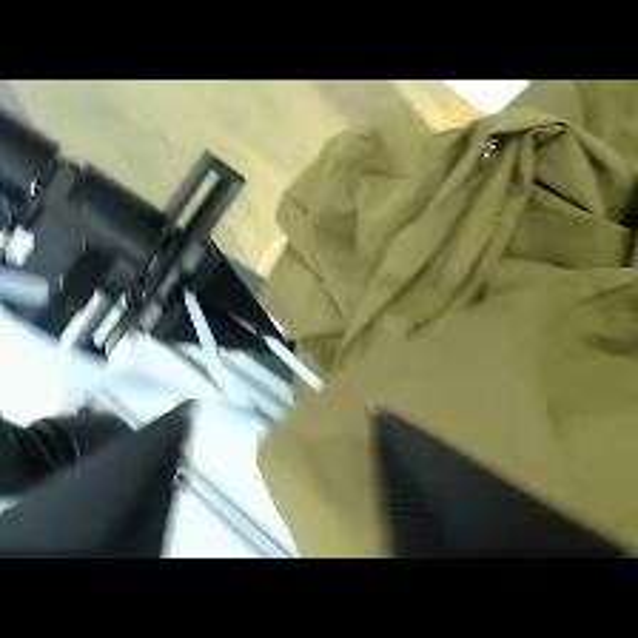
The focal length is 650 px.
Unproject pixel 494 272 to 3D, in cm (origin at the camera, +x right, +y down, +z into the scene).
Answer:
(13.3, -5.1, 40.0)

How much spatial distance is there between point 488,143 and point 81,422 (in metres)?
0.432

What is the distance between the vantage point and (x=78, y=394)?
27.81 inches

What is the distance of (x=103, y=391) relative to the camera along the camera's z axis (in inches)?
27.10

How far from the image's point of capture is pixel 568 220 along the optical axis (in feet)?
1.266

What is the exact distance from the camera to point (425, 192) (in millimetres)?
419

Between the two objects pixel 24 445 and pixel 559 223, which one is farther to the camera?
pixel 24 445

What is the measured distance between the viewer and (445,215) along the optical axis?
40.4 cm

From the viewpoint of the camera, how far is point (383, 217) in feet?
1.413

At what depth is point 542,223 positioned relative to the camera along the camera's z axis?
1.300ft

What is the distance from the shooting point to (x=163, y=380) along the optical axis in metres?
0.646

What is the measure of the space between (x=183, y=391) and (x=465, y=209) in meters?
0.330

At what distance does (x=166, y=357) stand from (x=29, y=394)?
209 mm

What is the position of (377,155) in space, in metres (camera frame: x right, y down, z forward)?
(0.069, -0.136, 0.446)

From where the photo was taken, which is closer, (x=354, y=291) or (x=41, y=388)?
(x=354, y=291)

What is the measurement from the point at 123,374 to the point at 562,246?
44.3cm

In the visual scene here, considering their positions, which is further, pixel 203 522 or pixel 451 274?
pixel 203 522

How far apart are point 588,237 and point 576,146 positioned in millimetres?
53

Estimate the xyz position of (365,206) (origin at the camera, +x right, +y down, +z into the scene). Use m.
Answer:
(0.061, -0.101, 0.445)

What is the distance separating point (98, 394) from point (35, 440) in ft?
0.388

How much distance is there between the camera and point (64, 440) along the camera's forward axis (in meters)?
0.587
